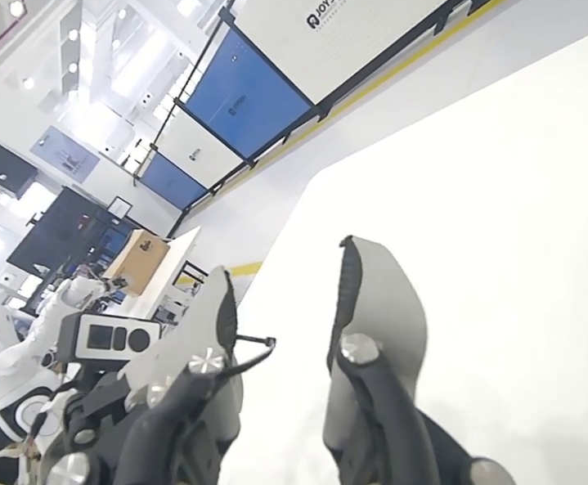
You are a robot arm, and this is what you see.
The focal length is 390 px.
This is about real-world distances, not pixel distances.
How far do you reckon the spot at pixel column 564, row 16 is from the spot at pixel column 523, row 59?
In the real scene, the spot at pixel column 564, row 16 and the spot at pixel column 523, row 59 are separated by 0.19 meters, point to point.

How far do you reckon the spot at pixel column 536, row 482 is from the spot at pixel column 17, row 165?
In the real scene, the spot at pixel column 536, row 482 and the spot at pixel column 17, row 165 are separated by 6.21 meters, point to point.

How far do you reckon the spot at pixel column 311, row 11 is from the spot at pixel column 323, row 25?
In the real scene, the spot at pixel column 311, row 11 and the spot at pixel column 323, row 25 are separated by 0.12 meters, point to point.

